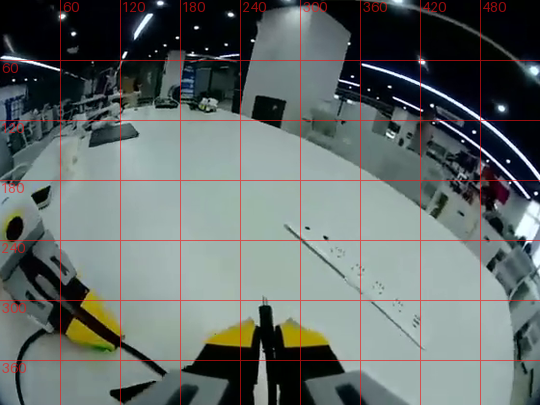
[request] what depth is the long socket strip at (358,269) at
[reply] Looks like 27.1 cm.
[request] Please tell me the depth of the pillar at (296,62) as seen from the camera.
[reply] About 231.0 cm from the camera.
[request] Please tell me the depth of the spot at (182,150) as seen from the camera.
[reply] 50.6 cm from the camera.
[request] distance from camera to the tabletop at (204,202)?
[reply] Estimated at 32.8 cm.
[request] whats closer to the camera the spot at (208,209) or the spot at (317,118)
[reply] the spot at (208,209)
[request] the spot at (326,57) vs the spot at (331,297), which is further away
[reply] The spot at (326,57) is deeper.
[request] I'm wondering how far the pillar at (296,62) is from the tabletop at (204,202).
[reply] Straight line: 282.8 cm.
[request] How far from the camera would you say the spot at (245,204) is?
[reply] It's 34.7 cm away.
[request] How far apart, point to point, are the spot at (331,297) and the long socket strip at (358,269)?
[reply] They're about 7.9 cm apart.
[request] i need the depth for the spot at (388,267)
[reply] Depth: 29.0 cm.
